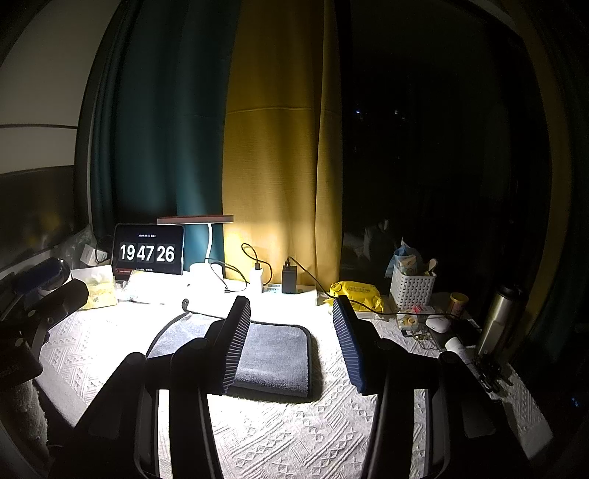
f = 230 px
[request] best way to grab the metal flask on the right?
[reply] Grip around the body, keep it upright
[request] Estimate depth: the spot at [216, 301]. No need to be exact. Answer in a sentence.
[reply] The spot at [216, 301] lies at roughly 56 cm from the camera.
[request] Out of the spot at [289, 205] and the spot at [466, 348], which is closer in? Answer in a sentence.
[reply] Out of the spot at [289, 205] and the spot at [466, 348], closest to the camera is the spot at [466, 348].
[request] Which has the larger depth value, the spot at [119, 107] or the towel near [274, 359]? Answer in a sentence.
[reply] Of the spot at [119, 107] and the towel near [274, 359], the more distant from the viewpoint is the spot at [119, 107].
[request] Which one's nearer, the spot at [188, 370] or the white basket near [412, 291]? Answer in a sentence.
[reply] In this photo, of the spot at [188, 370] and the white basket near [412, 291], the one closer to the camera is the spot at [188, 370].
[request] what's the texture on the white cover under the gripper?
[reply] Raised, quilted-looking geometric pattern
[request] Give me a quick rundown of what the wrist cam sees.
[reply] The black gripper fingers are over a lit surface with a pale cover and a folded grey cloth on it. A digital clock, a lamp, chargers with cables, a yellow packet, a basket and a metal flask sit towards the back and right. Behind them are dark teal and yellow curtains next to a dark window.
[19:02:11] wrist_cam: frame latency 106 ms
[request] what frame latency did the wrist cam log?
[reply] The wrist cam logged a frame latency of 106 ms.
